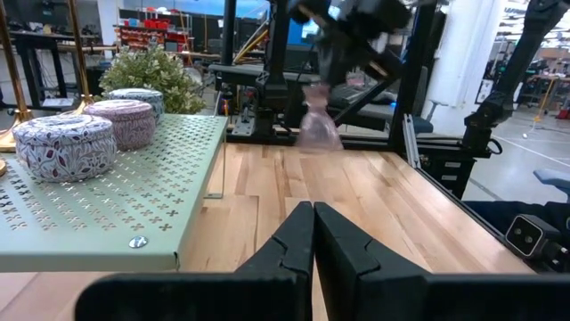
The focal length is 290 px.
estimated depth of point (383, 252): 67mm.
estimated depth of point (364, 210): 426mm.
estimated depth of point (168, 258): 152mm.
